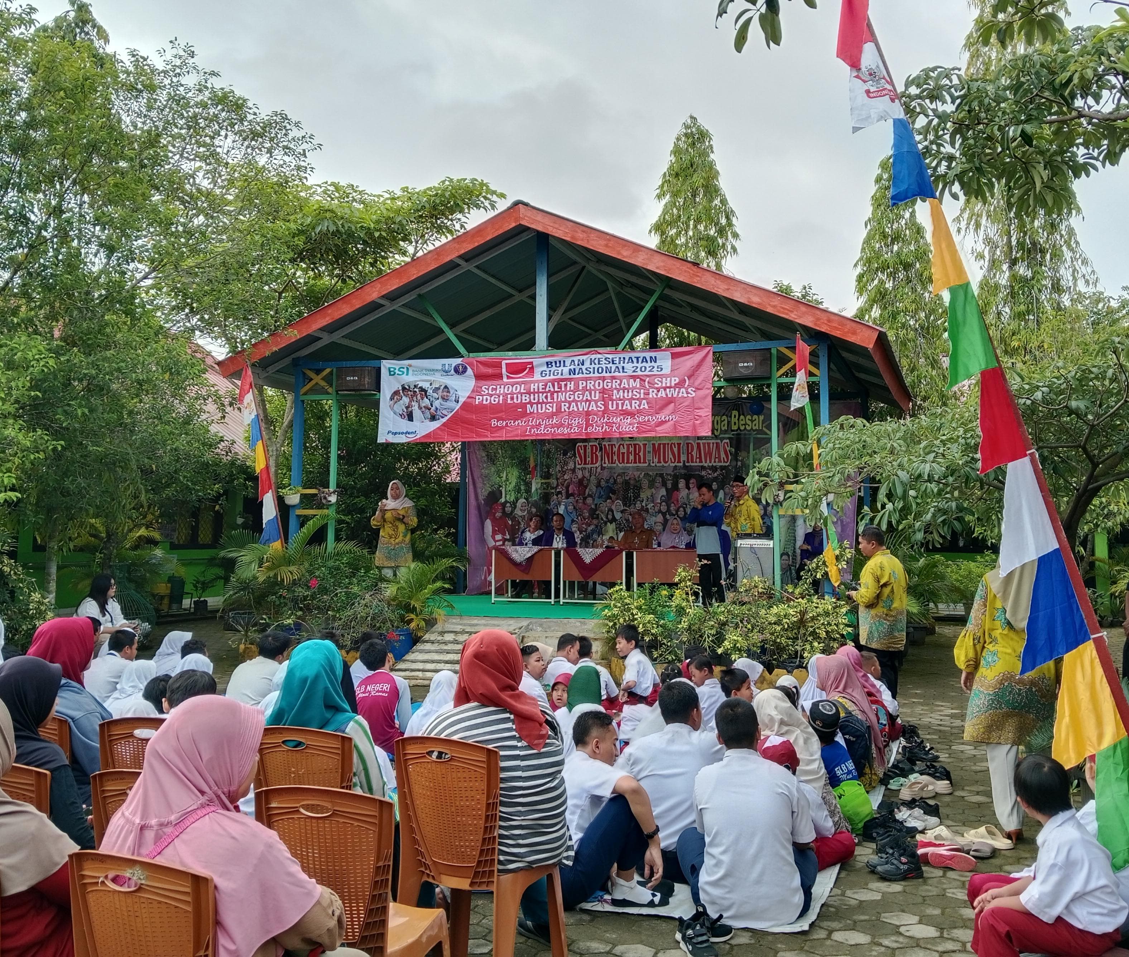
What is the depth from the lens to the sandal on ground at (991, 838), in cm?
510.9
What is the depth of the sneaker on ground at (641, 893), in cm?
427.0
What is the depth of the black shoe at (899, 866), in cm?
465.6
